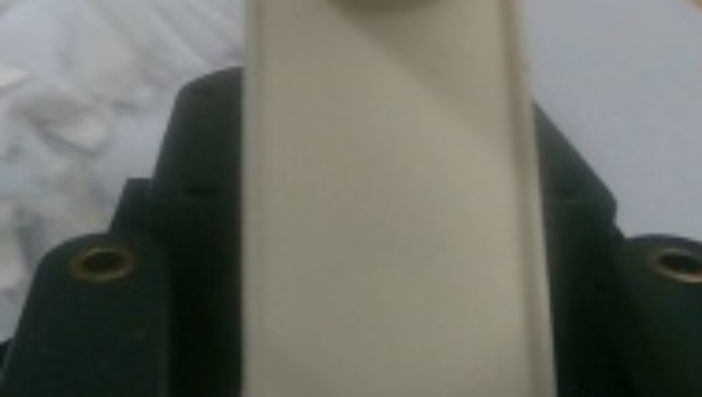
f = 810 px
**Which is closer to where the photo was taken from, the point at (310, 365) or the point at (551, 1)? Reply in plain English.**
Comparing the point at (310, 365) with the point at (551, 1), the nearer to the camera is the point at (310, 365).

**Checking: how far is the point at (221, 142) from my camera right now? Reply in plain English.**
The point at (221, 142) has a depth from the camera of 90 mm.

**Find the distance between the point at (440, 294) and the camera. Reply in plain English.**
The estimated depth of the point at (440, 294) from the camera is 77 mm.

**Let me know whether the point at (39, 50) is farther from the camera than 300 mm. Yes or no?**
no

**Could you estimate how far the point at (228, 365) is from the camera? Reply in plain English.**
The distance from the camera to the point at (228, 365) comes out to 79 mm.

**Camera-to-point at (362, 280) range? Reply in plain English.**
The camera sees the point at (362, 280) at a depth of 77 mm.

